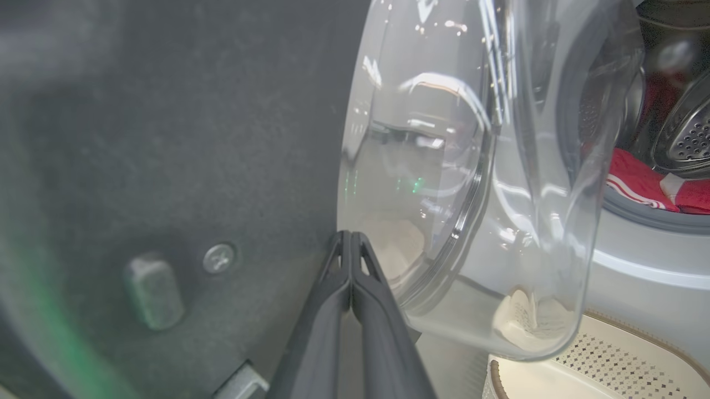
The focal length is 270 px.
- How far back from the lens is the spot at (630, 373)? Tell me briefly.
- The depth of the spot at (630, 373) is 41.0 centimetres.
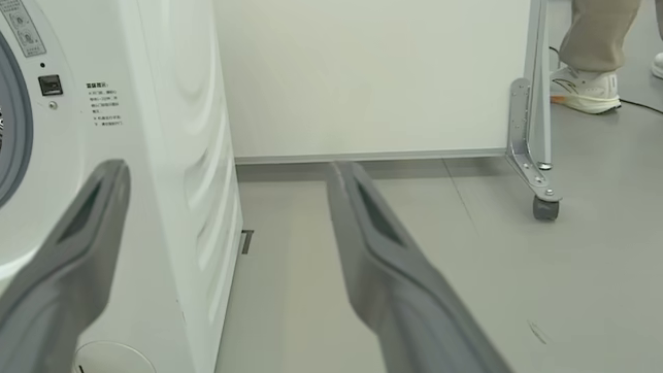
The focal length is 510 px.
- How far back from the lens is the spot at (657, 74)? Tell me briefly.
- The depth of the spot at (657, 74) is 172.4 centimetres.
